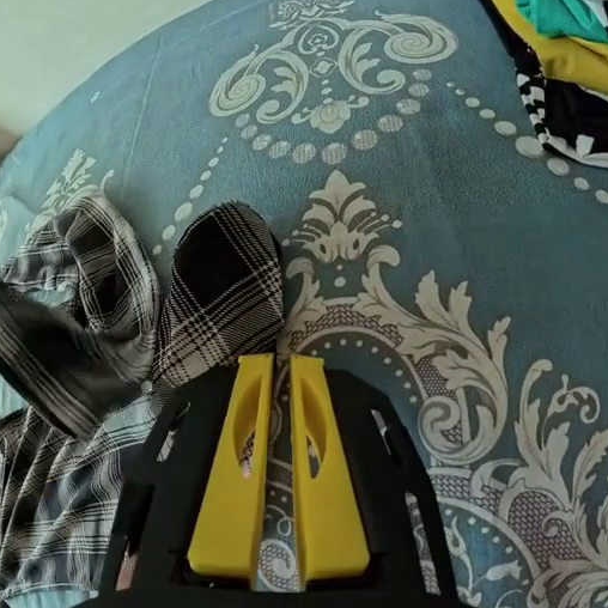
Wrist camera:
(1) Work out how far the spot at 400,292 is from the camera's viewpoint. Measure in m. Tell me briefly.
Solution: From the lens, the spot at 400,292 is about 0.216 m away.
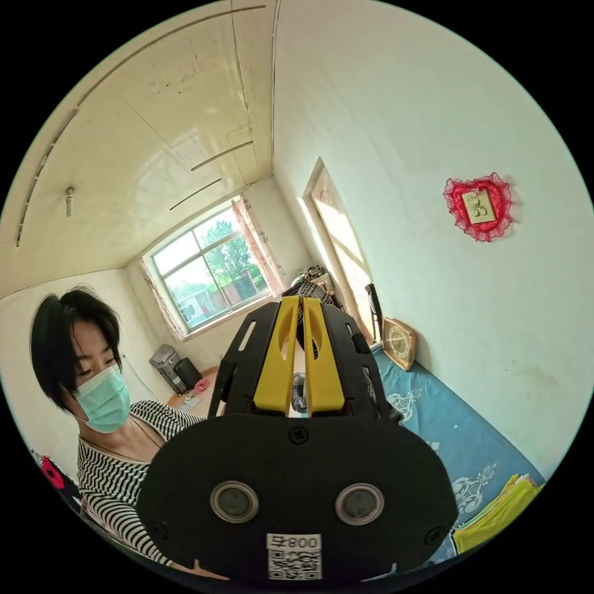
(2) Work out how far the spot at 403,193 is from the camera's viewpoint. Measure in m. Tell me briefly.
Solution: From the lens, the spot at 403,193 is about 0.784 m away.
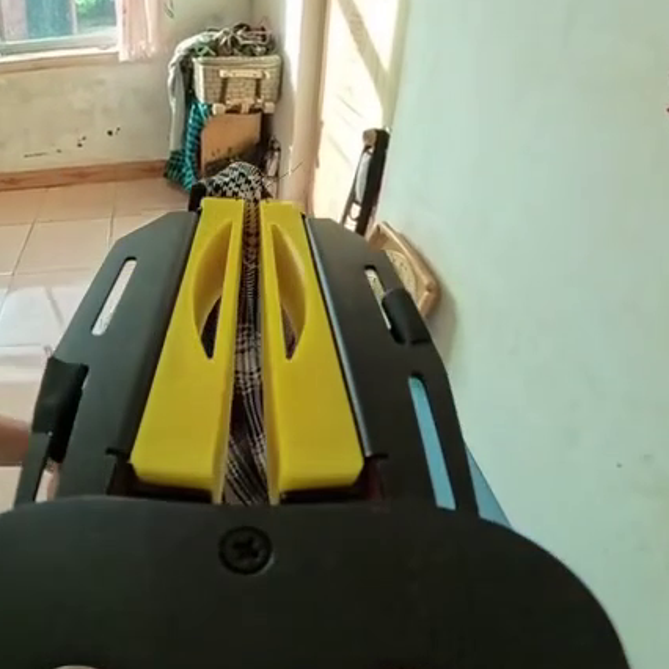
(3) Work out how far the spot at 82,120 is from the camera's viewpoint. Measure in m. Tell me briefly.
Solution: From the lens, the spot at 82,120 is about 3.245 m away.
